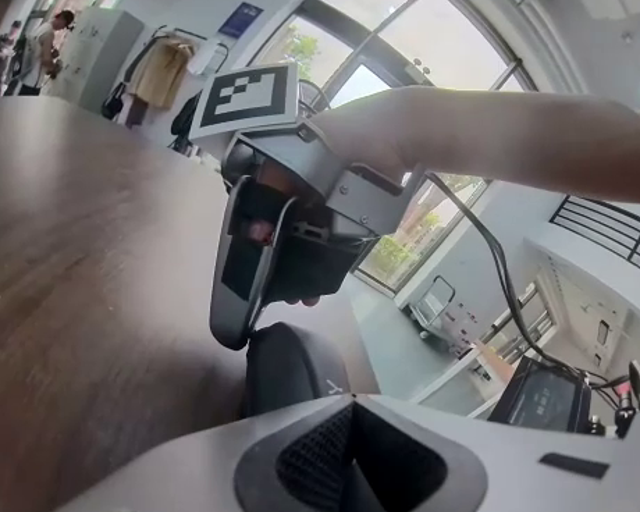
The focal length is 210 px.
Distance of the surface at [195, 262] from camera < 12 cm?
No.
